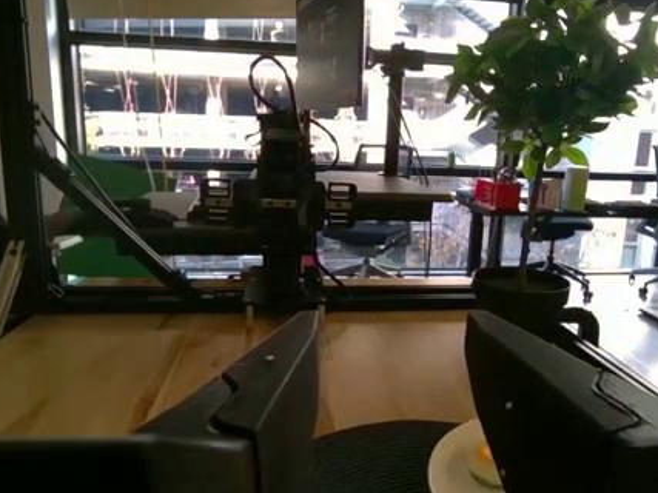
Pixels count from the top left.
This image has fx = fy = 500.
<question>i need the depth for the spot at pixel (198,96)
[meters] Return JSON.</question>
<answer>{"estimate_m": 3.31}</answer>
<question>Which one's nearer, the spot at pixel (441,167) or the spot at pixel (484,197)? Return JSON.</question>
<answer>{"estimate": "spot at pixel (484,197)"}</answer>
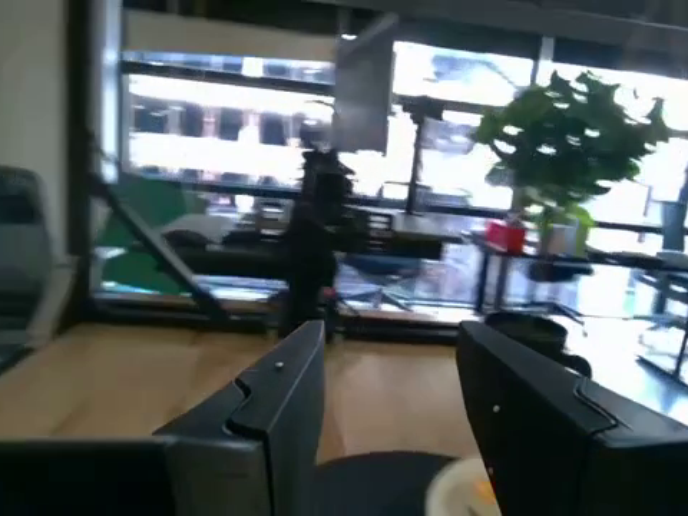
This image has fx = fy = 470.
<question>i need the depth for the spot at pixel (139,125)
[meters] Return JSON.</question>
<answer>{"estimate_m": 3.33}</answer>
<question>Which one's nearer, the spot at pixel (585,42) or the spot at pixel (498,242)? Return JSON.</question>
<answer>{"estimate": "spot at pixel (498,242)"}</answer>
